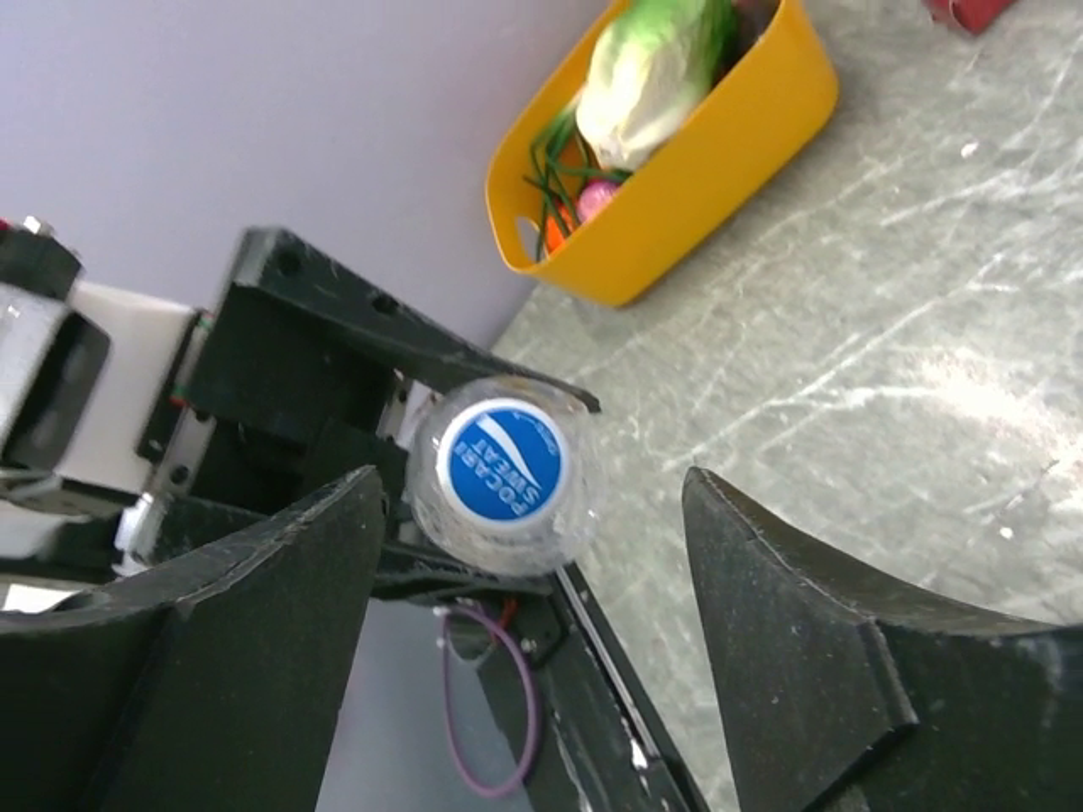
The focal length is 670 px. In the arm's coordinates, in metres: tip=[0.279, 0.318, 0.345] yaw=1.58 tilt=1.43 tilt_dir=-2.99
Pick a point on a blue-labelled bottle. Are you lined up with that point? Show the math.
Blue-labelled bottle: pixel (505, 472)
Going straight down, the gripper lands at: (530, 484)
Offset right in the image ≈ -0.003 m
Offset up in the image ≈ 0.003 m
Image right, in the arm's axes = (cos(yaw), sin(yaw)) = (cos(1.58), sin(1.58)) = (-0.009, 1.000)
Image up, in the arm's axes = (-sin(yaw), cos(yaw)) = (-1.000, -0.009)
Move = offset right * image right + offset up * image up = -0.003 * (-0.009, 1.000) + 0.003 * (-1.000, -0.009) = (-0.003, -0.003) m
Target = tip + move = (0.279, 0.318) + (-0.003, -0.003) = (0.276, 0.315) m
Length of the move = sqrt((-0.003)^2 + (-0.003)^2) = 0.004 m
Lined up (within 0.02 m)? 0.004 < 0.02, so yes
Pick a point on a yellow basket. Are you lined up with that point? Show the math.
Yellow basket: pixel (772, 102)
Going straight down, the gripper lands at: (530, 484)
Offset right in the image ≈ -0.020 m (as if seen from straight overhead; perspective puts the point's pixel right of the landing spot)
Offset up in the image ≈ 0.375 m
Image right, in the arm's axes = (cos(yaw), sin(yaw)) = (cos(1.58), sin(1.58)) = (-0.009, 1.000)
Image up, in the arm's axes = (-sin(yaw), cos(yaw)) = (-1.000, -0.009)
Move = offset right * image right + offset up * image up = -0.020 * (-0.009, 1.000) + 0.375 * (-1.000, -0.009) = (-0.375, -0.023) m
Target = tip + move = (0.279, 0.318) + (-0.375, -0.023) = (-0.096, 0.295) m
Length of the move = sqrt((-0.375)^2 + (-0.023)^2) = 0.376 m
Lined up (within 0.02 m)? 0.376 >= 0.02, so no
